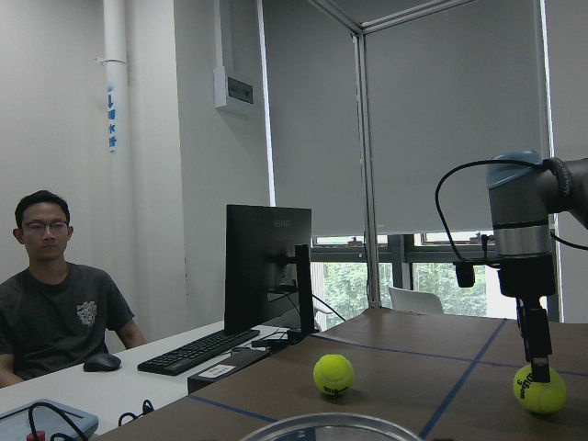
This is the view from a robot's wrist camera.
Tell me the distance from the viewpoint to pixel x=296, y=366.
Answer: 0.87 meters
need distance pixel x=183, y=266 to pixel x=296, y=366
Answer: 1.53 meters
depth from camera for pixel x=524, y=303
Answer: 0.60 meters
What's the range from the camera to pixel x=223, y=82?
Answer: 2.55 meters
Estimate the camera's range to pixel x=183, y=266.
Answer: 2.29 meters
